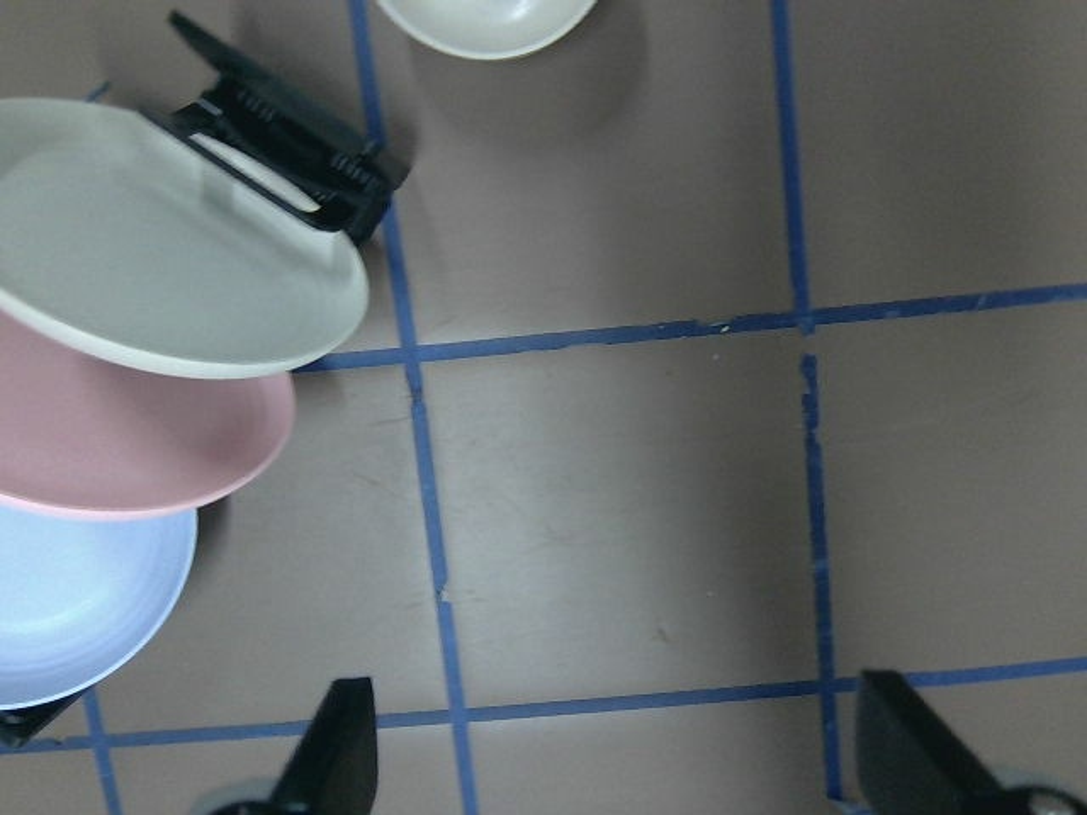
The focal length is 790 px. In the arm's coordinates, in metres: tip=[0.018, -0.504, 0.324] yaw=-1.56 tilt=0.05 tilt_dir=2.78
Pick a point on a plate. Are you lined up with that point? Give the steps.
Plate: pixel (145, 258)
Where the gripper would land: (577, 423)
Error right in the image ≈ -0.216 m
Error up in the image ≈ 0.100 m
Image right, in the arm's axes = (cos(yaw), sin(yaw)) = (cos(-1.56), sin(-1.56)) = (0.011, -1.000)
Image up, in the arm's axes = (-sin(yaw), cos(yaw)) = (1.000, 0.011)
Move = error right * image right + error up * image up = -0.216 * (0.011, -1.000) + 0.100 * (1.000, 0.011) = (0.098, 0.217) m
Target = tip + move = (0.018, -0.504) + (0.098, 0.217) = (0.116, -0.287) m
Distance to move = sqrt(0.098^2 + 0.217^2) = 0.238 m
Lined up (within 0.02 m)? 0.238 >= 0.02, so no
